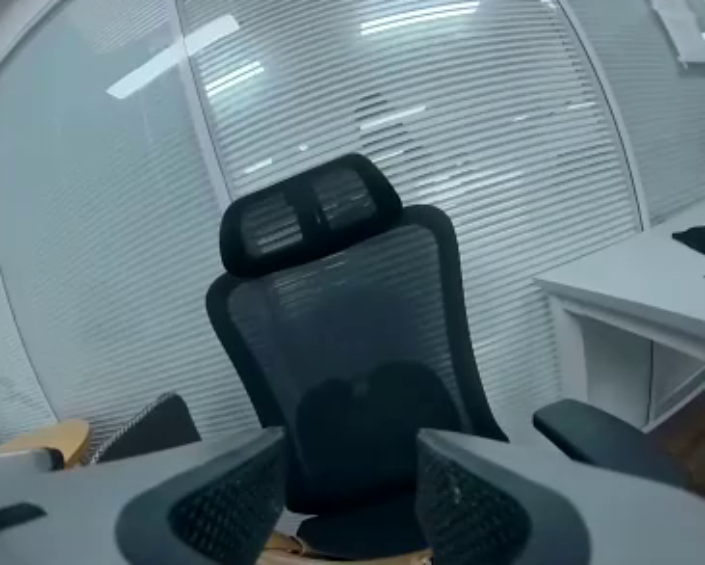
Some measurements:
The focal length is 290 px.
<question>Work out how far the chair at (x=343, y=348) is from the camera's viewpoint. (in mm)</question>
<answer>About 553 millimeters from the camera.</answer>
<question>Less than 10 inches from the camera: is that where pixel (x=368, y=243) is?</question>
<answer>no</answer>
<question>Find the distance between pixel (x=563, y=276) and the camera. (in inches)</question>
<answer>Roughly 23.5 inches from the viewpoint.</answer>
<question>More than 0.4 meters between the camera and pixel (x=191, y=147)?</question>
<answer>yes</answer>
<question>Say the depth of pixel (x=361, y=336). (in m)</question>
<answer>Roughly 0.553 meters.</answer>
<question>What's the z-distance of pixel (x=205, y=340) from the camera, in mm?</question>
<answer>Somewhere near 726 millimeters.</answer>
